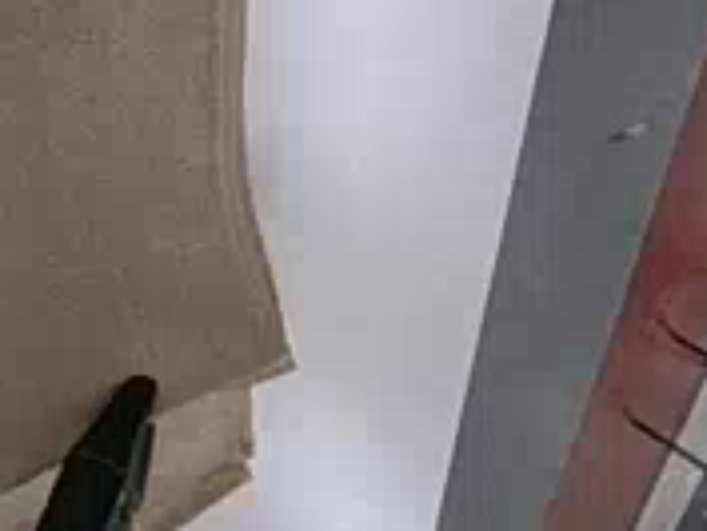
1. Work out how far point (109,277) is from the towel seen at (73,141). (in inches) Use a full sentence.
A straight line from point (109,277) to the towel seen at (73,141) would be 2.8 in long.
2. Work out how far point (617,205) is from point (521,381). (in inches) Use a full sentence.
A straight line from point (617,205) to point (521,381) would be 26.1 in long.
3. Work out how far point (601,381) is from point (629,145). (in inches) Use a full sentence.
A straight line from point (601,381) to point (629,145) would be 46.7 in long.
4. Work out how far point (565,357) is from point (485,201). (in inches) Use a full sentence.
A straight line from point (565,357) to point (485,201) would be 95.4 in long.
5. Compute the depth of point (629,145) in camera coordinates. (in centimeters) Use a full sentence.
The range from the camera to point (629,145) is 232.1 cm.
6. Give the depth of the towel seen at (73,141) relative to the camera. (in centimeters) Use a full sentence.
The towel seen at (73,141) appears at a camera distance of 34.5 cm.
